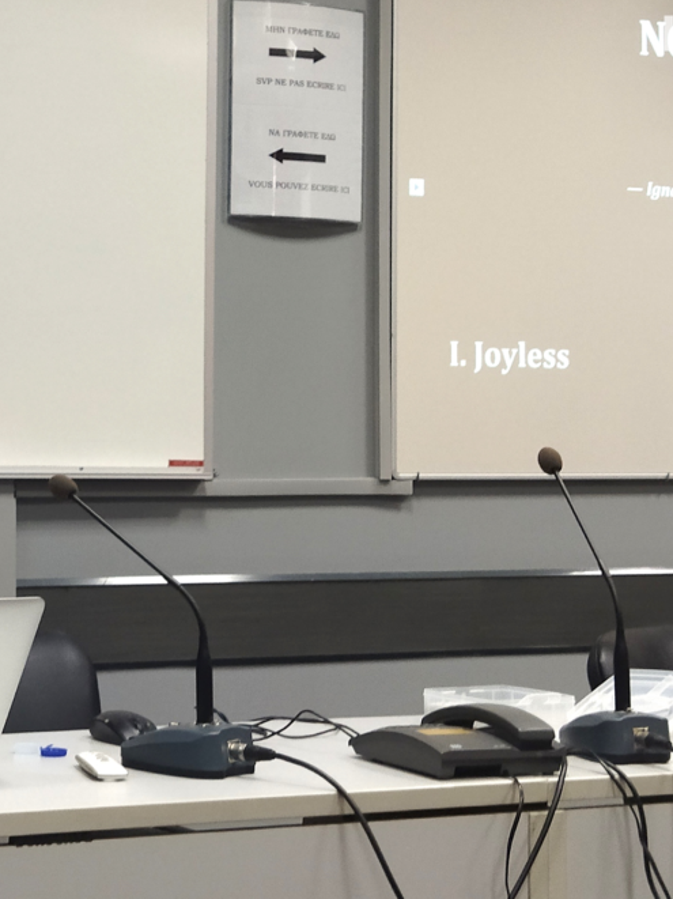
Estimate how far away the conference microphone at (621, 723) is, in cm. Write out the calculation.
Opposite edges: (539, 451), (661, 763)
Real span across the view ≈ 42.1 cm
Span in pixels = sqrt((661 - 539)^2 + (763 - 451)^2) = 335 px
Focal length ≈ 1250 px
Depth = focal length * real span / span in pixels = 1250 * 42.1 / 335 = 157.1 cm
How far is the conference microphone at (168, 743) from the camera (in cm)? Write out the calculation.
Opposite edges: (72, 478), (151, 771)
Real span across the view ≈ 36.3 cm
Span in pixels = sqrt((151 - 72)^2 + (771 - 478)^2) = 303 px
Depth = focal length * real span / span in pixels = 1250 * 36.3 / 303 = 149.8 cm
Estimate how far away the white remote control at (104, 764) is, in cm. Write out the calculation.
Opposite edges: (75, 755), (126, 778)
Real span across the view ≈ 6.8 cm
Span in pixels = sqrt((126 - 75)^2 + (778 - 755)^2) = 56 px
Depth = focal length * real span / span in pixels = 1250 * 6.8 / 56 = 151.8 cm
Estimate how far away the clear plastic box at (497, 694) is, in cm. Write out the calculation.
Opposite edges: (423, 693), (570, 713)
Real span across the view ≈ 23.9 cm
Span in pixels = sqrt((570 - 423)^2 + (713 - 693)^2) = 148 px
Depth = focal length * real span / span in pixels = 1250 * 23.9 / 148 = 201.9 cm
